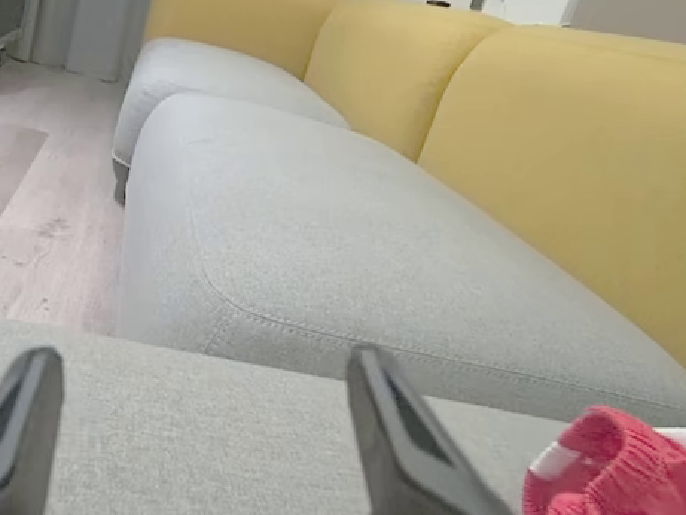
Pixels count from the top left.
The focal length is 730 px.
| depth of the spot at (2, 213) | 1457 mm. |
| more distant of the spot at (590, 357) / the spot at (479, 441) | The spot at (590, 357). |
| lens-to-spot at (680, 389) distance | 779 mm. |
